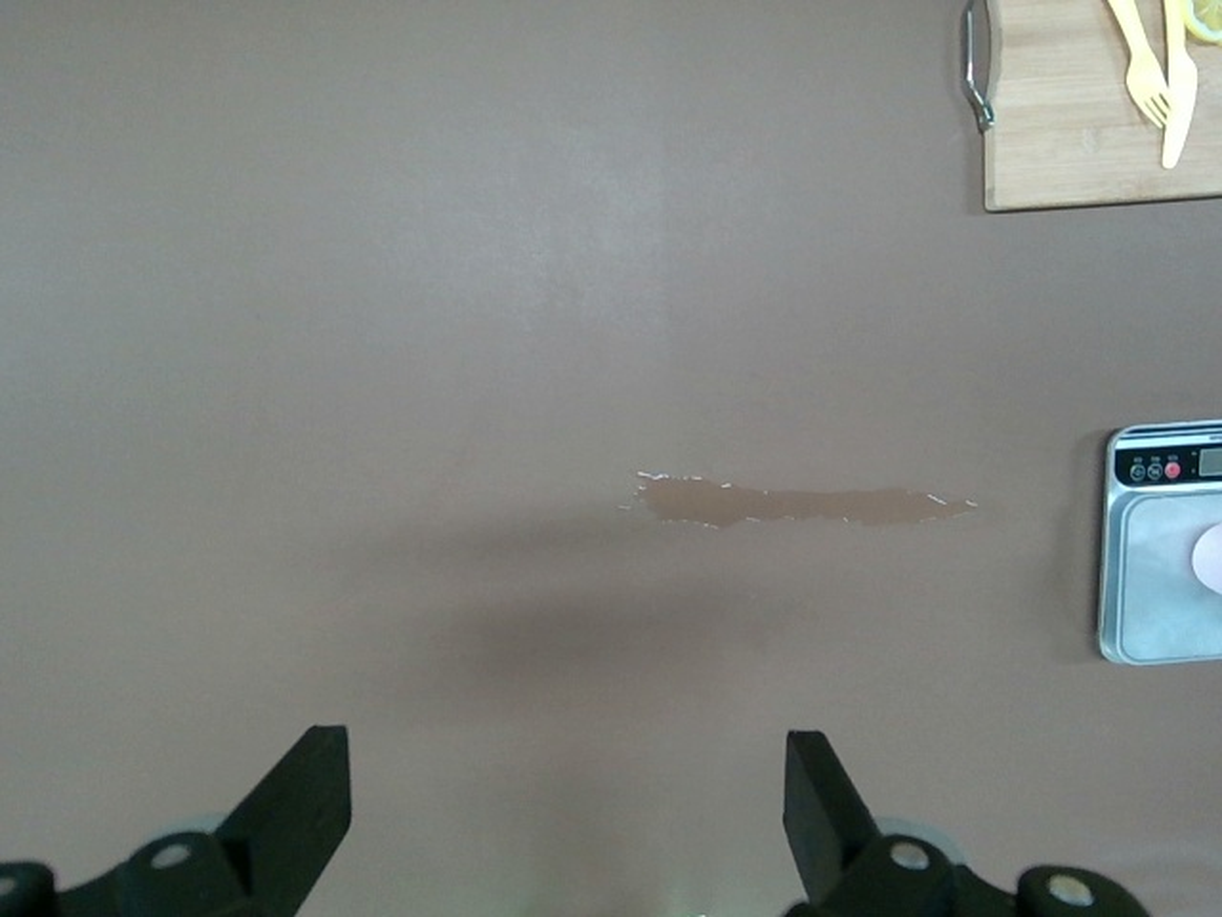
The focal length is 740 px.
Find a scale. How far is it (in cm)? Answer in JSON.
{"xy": [1159, 587], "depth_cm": 59.6}
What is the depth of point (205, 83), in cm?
53.7
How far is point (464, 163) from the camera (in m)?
0.553
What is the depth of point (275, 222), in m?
0.555
